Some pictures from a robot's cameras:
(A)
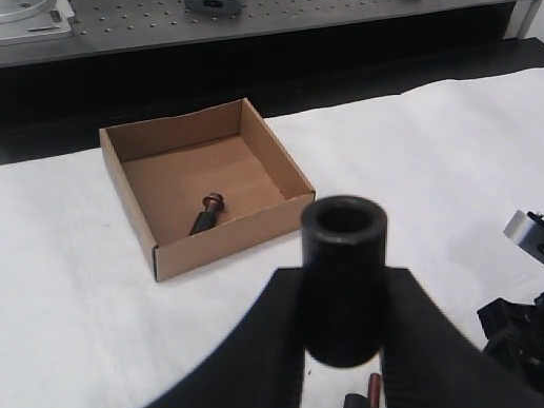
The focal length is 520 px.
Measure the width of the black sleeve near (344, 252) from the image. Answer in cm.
1.7

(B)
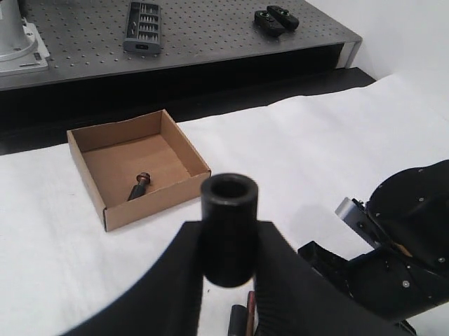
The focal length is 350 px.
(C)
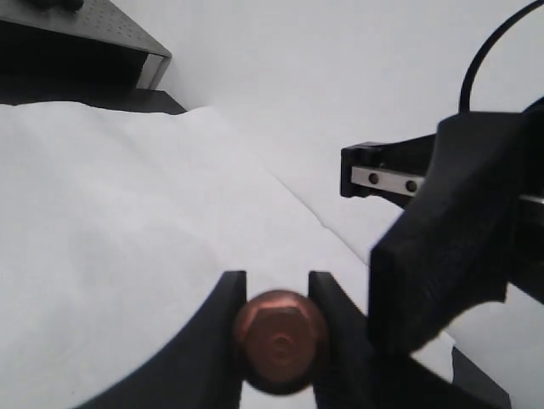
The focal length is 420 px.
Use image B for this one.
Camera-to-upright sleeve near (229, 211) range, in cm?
9.9

